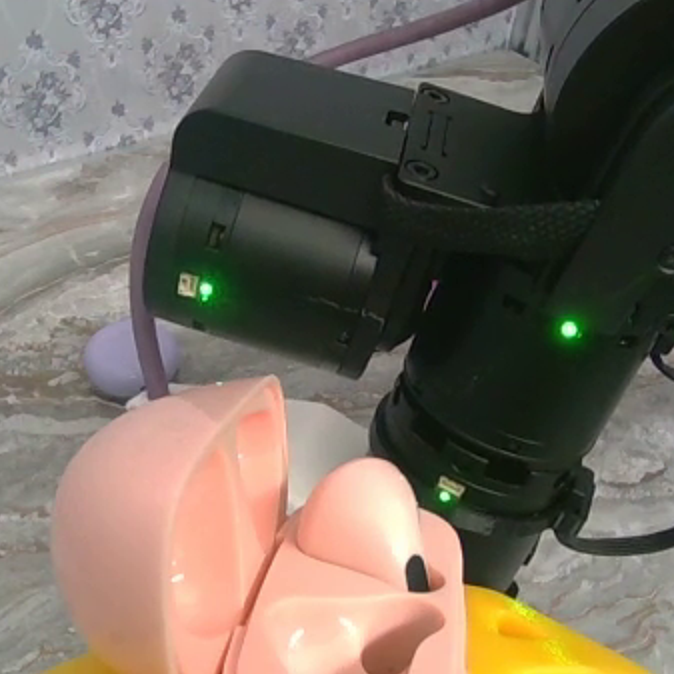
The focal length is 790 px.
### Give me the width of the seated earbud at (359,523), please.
0.5 in

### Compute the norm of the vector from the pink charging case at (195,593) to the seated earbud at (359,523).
0.8 in

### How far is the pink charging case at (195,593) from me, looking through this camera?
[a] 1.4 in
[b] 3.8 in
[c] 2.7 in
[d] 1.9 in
c

